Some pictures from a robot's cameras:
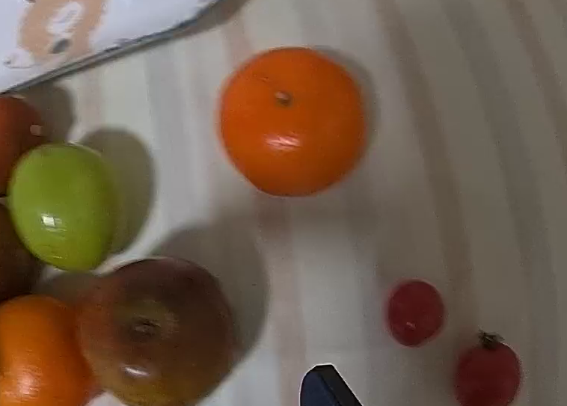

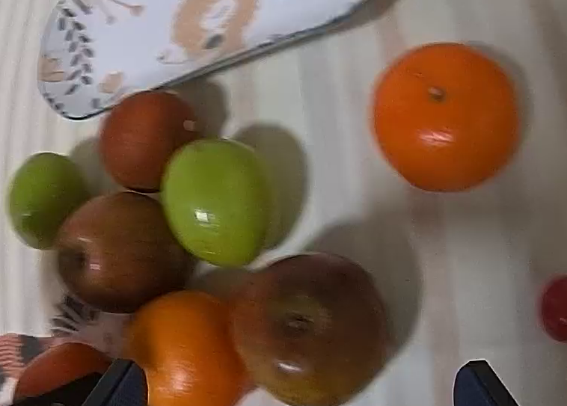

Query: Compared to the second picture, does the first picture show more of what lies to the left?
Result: No.
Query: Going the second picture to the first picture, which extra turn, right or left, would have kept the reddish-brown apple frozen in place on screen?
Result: Left.
